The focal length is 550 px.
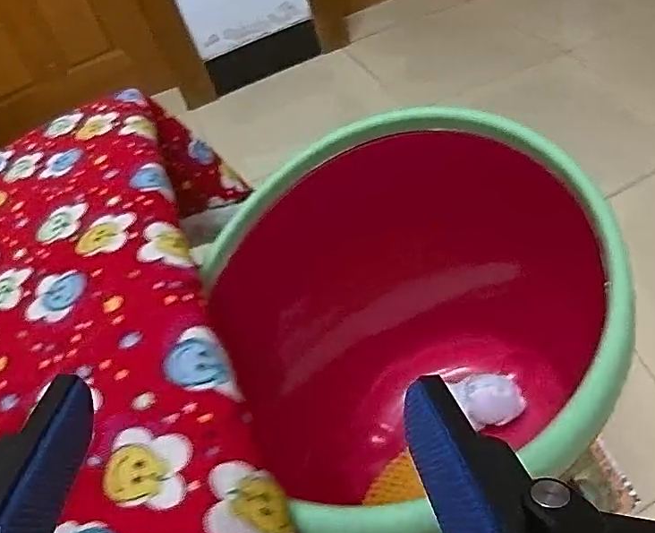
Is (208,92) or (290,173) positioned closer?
(290,173)

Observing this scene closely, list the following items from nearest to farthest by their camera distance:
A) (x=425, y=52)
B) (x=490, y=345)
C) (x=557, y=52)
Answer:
(x=490, y=345)
(x=557, y=52)
(x=425, y=52)

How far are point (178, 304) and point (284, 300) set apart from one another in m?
0.134

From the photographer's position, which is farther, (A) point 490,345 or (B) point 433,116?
(A) point 490,345

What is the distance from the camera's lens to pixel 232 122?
147.1cm

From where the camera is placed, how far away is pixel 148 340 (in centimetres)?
24.0

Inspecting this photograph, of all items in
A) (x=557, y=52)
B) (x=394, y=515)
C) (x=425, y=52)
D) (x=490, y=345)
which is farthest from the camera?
(x=425, y=52)

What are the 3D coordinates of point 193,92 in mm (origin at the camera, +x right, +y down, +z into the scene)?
(-391, -516, 1553)

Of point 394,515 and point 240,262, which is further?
point 240,262

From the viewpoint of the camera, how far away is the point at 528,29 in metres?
1.449

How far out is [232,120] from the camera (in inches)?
57.90

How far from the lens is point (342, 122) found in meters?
1.332

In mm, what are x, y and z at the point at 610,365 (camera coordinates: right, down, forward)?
(112, 39, 195)

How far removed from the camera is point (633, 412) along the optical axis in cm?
67.7

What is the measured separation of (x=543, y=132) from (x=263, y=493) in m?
1.125

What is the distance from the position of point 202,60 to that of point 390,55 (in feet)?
1.788

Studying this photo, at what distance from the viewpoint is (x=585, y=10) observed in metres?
1.465

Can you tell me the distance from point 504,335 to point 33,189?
1.286 ft

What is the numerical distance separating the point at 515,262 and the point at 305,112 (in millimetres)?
1126

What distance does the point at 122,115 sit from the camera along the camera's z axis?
1.371ft

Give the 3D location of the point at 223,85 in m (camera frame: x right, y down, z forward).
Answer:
(-0.303, -0.538, 1.564)

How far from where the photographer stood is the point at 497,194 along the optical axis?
32.5 cm

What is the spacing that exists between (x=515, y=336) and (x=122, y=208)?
316 mm
